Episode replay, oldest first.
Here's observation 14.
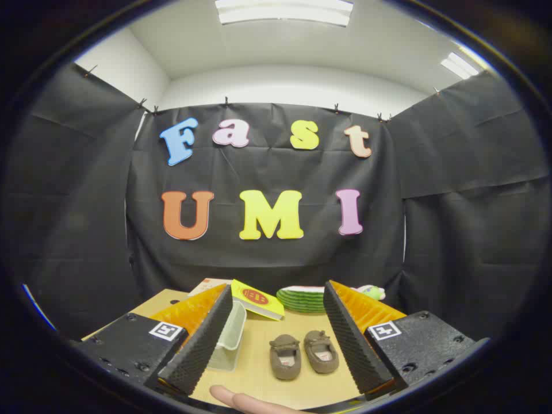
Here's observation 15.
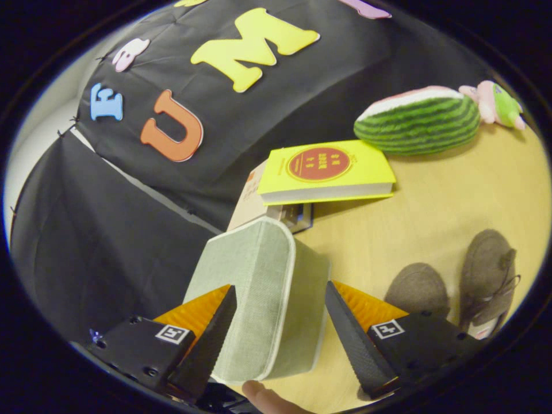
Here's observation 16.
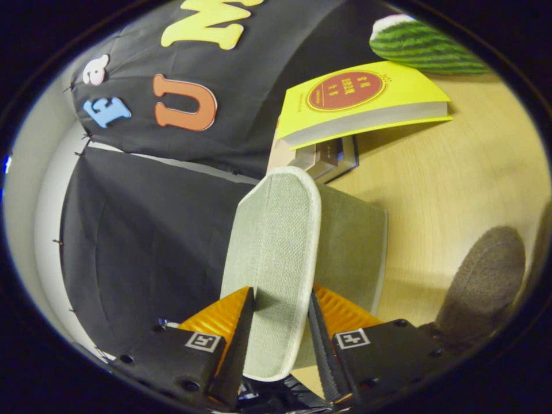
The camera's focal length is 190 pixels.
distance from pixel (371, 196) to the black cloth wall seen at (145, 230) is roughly 1145 mm
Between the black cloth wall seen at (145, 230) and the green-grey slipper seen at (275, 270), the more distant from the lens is the black cloth wall.
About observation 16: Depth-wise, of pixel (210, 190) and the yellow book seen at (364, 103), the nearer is the yellow book seen at (364, 103).
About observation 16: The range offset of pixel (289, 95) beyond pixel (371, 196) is 49 mm.
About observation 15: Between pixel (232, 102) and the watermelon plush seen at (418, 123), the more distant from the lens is pixel (232, 102).
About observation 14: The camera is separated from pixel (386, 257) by 1011 mm.
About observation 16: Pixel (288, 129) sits 275 mm from the camera.
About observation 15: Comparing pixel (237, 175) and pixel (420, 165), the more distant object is pixel (237, 175).
